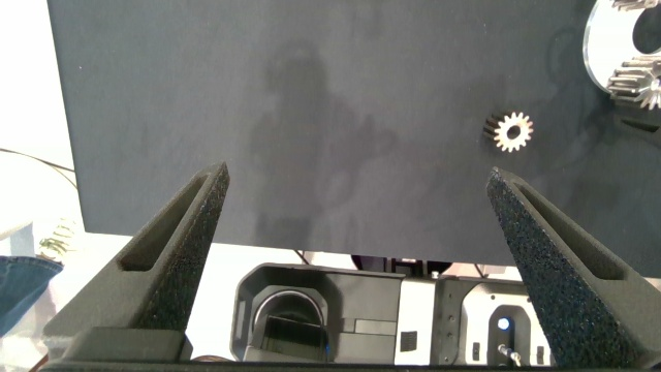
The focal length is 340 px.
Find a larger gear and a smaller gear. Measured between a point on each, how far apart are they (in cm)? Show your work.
Larger gear: pixel (634, 83), depth ≈ 34.1 cm
Smaller gear: pixel (508, 128), depth ≈ 34.8 cm
Difference in the image plane ≈ 13.4 cm
Depth difference = 34.8 − 34.1 = 0.7 cm
Distance = √(difference in the image plane² + depth difference²) = √(13.4² + 0.7²) = 13.4 cm
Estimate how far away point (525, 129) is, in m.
0.35
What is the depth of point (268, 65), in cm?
33.6
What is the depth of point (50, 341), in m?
0.06
